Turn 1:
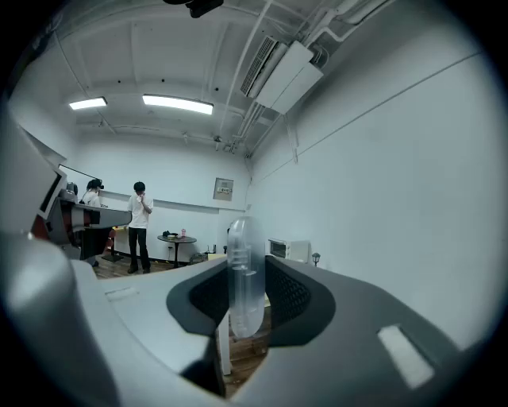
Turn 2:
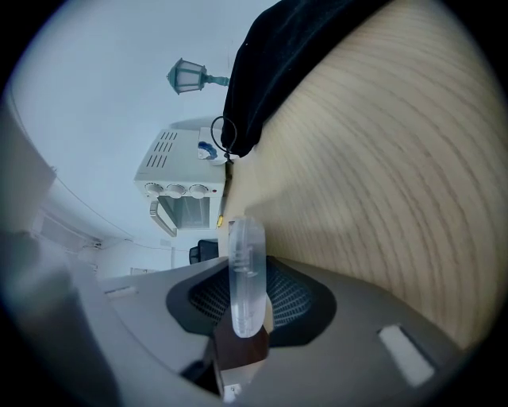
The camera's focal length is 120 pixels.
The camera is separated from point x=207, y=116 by 0.4 m.
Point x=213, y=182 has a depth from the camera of 0.3 m.
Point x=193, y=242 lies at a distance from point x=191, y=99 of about 2.1 m.
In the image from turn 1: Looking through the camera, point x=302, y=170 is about 1.5 m away.
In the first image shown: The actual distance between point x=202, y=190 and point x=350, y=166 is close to 2.8 m.
